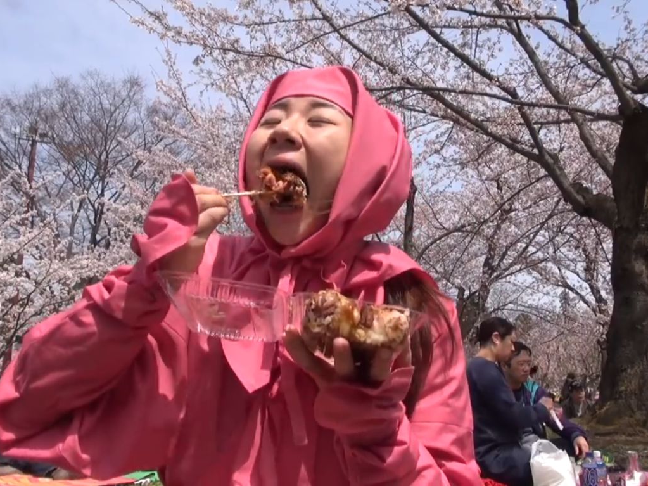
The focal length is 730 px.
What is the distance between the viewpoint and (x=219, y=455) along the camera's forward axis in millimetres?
1162

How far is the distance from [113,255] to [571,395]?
9784 millimetres

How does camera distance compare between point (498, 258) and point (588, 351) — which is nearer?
point (498, 258)

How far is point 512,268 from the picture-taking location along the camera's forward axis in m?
15.2

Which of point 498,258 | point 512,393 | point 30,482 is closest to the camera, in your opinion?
point 512,393

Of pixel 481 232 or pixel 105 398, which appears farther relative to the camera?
pixel 481 232

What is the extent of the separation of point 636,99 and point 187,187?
884cm

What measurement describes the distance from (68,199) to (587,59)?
1201 cm

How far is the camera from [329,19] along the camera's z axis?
8.83m

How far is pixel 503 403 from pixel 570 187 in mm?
5205

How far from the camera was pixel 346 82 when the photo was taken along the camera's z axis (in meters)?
1.41

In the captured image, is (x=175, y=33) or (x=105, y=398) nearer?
(x=105, y=398)

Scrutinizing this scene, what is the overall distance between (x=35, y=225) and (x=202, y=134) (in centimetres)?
541

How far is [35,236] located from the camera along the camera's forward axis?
14.5 meters

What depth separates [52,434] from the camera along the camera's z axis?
1.13 m

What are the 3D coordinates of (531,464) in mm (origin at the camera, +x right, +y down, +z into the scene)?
(1229, 1308, 4311)

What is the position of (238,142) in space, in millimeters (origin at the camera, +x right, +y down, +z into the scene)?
(-1440, -1696, 12212)

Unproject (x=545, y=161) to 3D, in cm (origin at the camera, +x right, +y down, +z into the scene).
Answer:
(266, -98, 873)

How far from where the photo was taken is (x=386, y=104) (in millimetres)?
9392

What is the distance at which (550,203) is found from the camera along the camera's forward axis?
45.6 ft

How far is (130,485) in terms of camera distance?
5932 mm

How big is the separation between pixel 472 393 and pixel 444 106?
540 centimetres

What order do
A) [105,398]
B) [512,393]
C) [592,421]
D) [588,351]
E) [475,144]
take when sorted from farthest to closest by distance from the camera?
[588,351] > [475,144] > [592,421] > [512,393] > [105,398]
